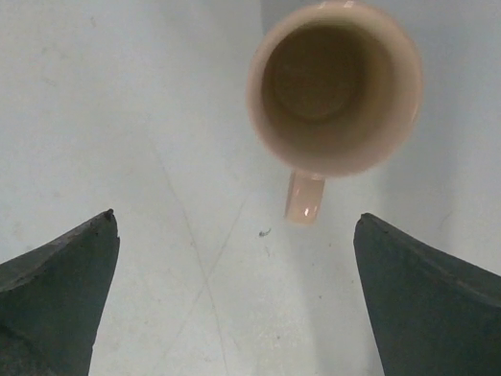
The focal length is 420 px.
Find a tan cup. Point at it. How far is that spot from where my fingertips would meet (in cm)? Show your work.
Where the fingertips would meet: at (235, 219), depth ≈ 14.9 cm
Tan cup: at (336, 71), depth ≈ 34.3 cm
Forward = object depth - fingertip depth = 34.3 - 14.9 = 19.4 cm
Right of the fingertips ≈ 8.2 cm
Down from the fingertips ≈ -10.1 cm
Total distance = √(forward² + right² + down²) = √(19.4² + 8.2² + (-10.1)²) = 23.4 cm
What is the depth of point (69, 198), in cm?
39.9
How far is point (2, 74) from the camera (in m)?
0.370
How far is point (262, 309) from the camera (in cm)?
41.9
